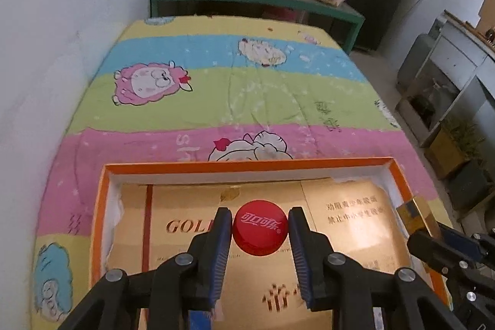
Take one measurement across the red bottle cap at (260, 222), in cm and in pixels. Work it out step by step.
Physical size ≈ 3.1 cm
Opposite edges: (260, 199), (260, 256)
Size in the image = 256 - 199 = 57 px
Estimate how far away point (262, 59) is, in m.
0.389
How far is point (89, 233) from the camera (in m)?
0.162
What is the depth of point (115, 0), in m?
0.340
